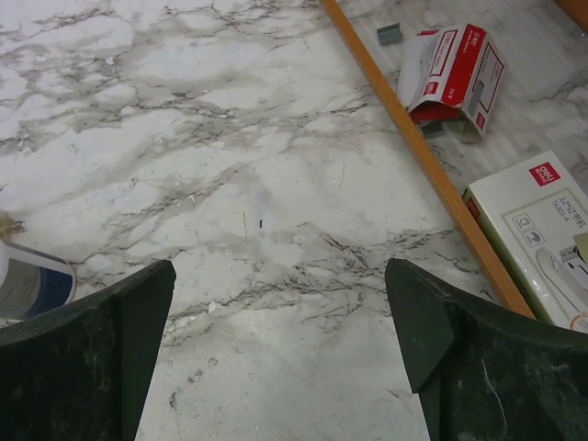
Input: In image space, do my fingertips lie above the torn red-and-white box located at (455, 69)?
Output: no
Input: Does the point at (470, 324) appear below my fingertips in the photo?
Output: yes
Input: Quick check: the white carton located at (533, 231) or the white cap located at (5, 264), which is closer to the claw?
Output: the white carton
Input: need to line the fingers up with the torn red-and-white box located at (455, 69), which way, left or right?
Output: right
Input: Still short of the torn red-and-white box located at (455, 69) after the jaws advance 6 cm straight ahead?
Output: yes
